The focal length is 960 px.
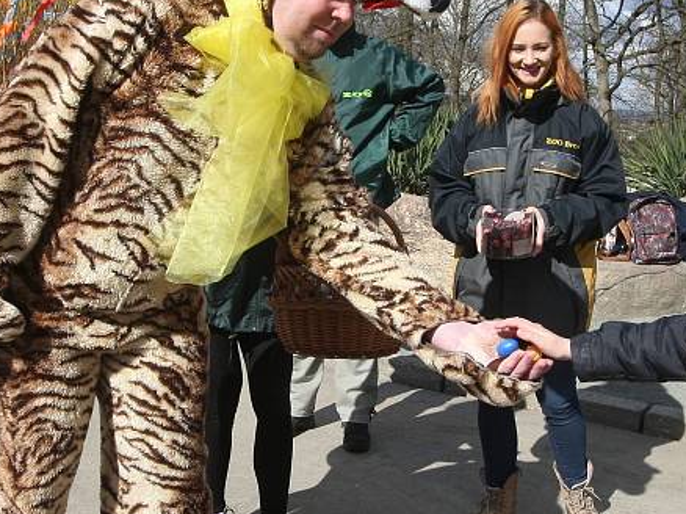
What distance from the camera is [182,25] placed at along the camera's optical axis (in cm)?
225

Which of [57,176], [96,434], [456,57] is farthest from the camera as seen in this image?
[456,57]

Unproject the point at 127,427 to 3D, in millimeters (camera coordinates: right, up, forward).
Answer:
(-527, -420, 2403)

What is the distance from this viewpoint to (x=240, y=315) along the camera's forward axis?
10.7 ft

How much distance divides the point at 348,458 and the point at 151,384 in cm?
225

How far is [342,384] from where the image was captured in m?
4.66

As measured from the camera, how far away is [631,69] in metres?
17.4

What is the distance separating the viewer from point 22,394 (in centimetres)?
227

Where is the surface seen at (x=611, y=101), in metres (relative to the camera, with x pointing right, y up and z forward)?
(4.93, 2.87, 17.33)

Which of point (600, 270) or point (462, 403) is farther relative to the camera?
point (600, 270)

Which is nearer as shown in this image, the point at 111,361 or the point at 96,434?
the point at 111,361

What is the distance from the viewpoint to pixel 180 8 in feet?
7.36

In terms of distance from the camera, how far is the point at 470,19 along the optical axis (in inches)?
653

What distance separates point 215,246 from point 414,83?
2.43m

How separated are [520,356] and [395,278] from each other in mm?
434

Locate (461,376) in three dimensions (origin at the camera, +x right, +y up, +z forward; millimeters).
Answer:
(291, -296, 2331)

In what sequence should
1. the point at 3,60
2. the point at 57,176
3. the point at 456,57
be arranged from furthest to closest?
the point at 456,57 > the point at 3,60 > the point at 57,176

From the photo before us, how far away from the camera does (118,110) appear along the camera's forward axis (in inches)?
87.0

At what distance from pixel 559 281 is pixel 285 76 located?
1.66 m

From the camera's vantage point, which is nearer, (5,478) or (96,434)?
(5,478)

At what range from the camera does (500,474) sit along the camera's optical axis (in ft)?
11.8

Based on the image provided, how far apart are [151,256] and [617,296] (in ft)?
17.6

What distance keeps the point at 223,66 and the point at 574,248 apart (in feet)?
5.70
